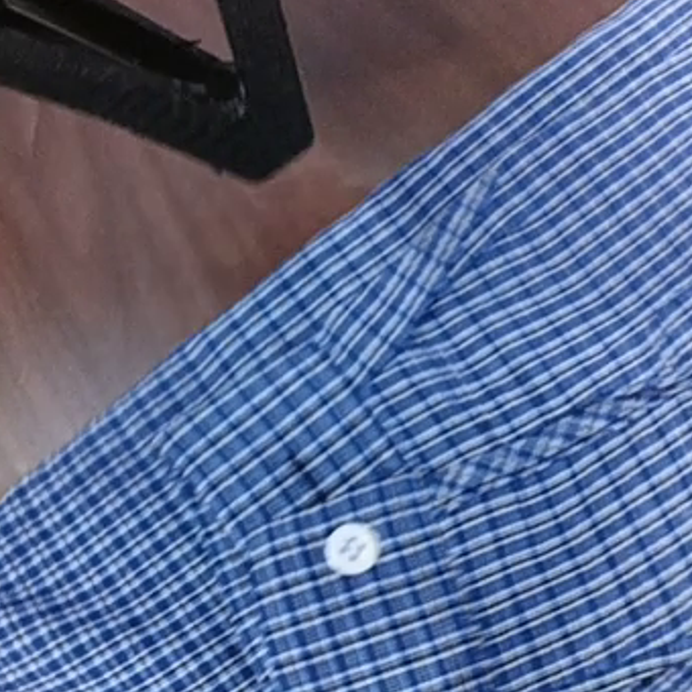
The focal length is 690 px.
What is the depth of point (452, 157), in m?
0.19
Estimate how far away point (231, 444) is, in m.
0.18
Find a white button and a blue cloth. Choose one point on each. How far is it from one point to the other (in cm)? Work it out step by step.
White button: at (353, 550), depth ≈ 16.9 cm
Blue cloth: at (652, 367), depth ≈ 17.3 cm
Offset in the image plane ≈ 9.1 cm
Depth offset = 17.3 - 16.9 = 0.4 cm
Total distance = √(offset in the image plane² + depth offset²) = √(9.1² + 0.4²) = 9.1 cm
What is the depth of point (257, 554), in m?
0.17
